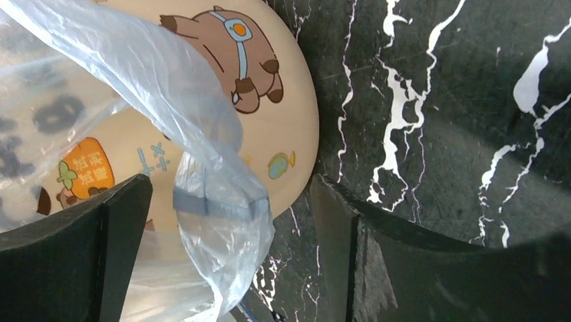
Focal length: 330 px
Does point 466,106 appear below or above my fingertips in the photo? above
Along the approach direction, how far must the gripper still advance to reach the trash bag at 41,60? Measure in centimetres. 2.8cm
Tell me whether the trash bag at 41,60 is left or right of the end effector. left
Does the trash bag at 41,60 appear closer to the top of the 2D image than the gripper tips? yes
